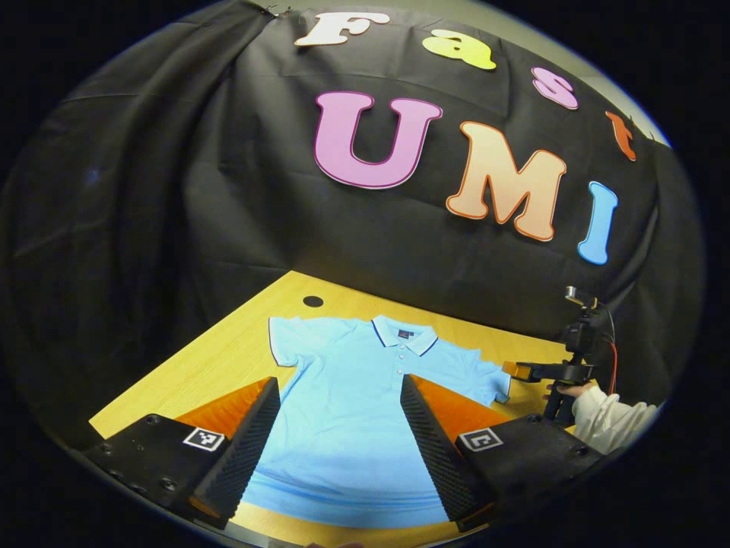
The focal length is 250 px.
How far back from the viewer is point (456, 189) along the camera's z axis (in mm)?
538

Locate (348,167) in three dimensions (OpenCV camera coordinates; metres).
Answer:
(-0.037, -0.305, 0.561)

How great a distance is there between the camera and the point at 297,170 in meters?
0.580

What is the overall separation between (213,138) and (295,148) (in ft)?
0.948

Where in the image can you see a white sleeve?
[607, 418]

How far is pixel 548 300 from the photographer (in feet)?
1.900

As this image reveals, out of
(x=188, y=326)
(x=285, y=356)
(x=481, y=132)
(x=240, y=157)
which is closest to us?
(x=285, y=356)

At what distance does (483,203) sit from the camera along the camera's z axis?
0.537 meters

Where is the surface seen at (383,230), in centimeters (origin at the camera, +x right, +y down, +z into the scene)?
(4.9, -12.5, 61.6)

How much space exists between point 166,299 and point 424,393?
880 mm

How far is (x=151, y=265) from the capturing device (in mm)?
541

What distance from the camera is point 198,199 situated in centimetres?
59.4

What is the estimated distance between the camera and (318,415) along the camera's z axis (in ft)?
0.990

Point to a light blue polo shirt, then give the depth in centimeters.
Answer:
(360,403), 33.9 centimeters

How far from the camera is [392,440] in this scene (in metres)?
0.280

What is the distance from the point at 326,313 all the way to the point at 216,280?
17.21 inches

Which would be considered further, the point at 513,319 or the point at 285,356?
the point at 513,319

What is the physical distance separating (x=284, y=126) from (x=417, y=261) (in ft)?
1.834

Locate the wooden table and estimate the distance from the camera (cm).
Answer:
[223,358], 34.7 cm

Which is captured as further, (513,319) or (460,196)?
(513,319)
